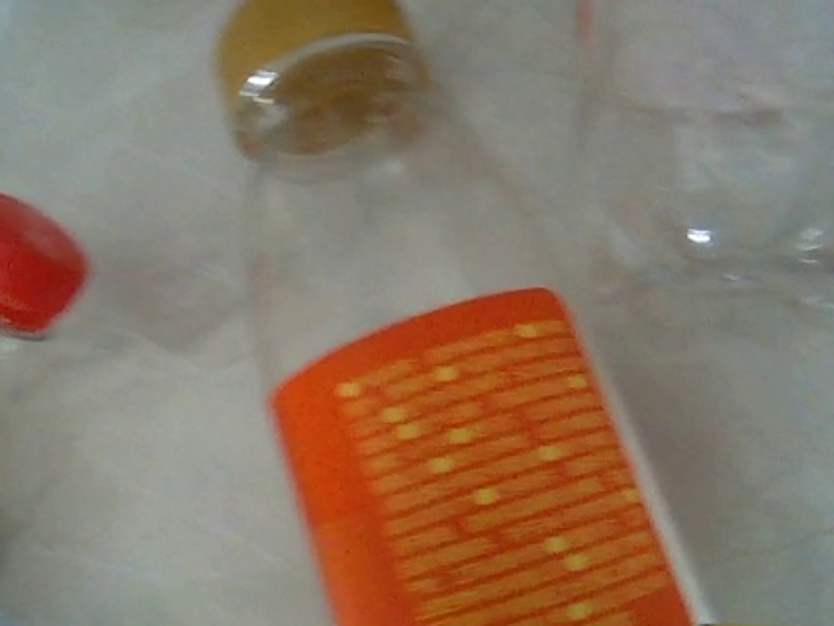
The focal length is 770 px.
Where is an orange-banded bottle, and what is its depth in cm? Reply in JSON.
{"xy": [515, 601], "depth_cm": 10.3}
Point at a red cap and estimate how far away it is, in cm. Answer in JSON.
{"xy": [6, 259], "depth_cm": 16.3}
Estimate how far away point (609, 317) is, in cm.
15.6
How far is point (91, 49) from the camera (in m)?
0.206
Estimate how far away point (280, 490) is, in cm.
18.1
